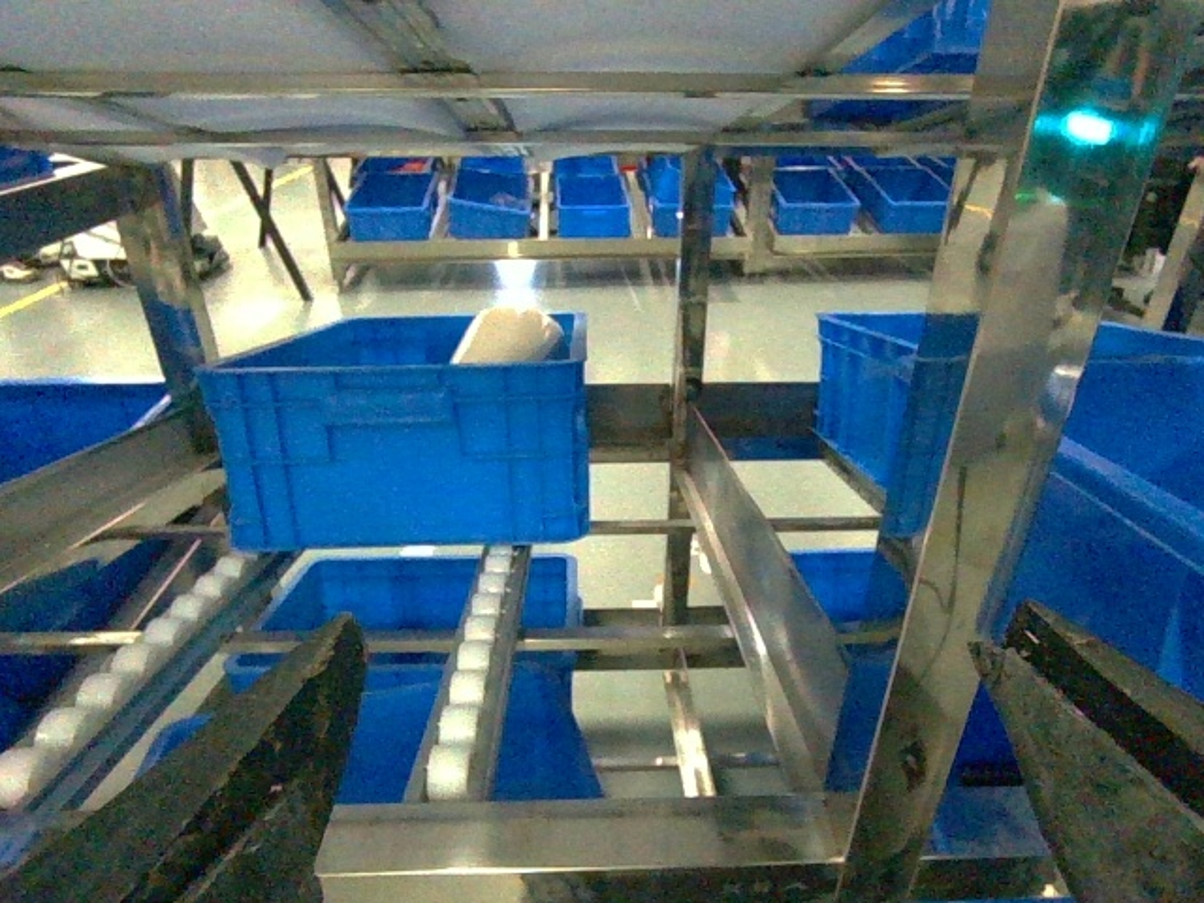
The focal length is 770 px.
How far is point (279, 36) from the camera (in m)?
0.341
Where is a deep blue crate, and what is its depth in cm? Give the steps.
Location: (394, 431)
Edge pixels: (220, 436), (587, 426)
Apparent span = √((587 - 220)² + (436 - 426)²) = 367 px
Actual span ≈ 30.2 cm
Distance = focal length · actual span / apparent span = 770 · 30.2 / 367 = 63.4 cm
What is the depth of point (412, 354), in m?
1.003
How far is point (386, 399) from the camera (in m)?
0.614
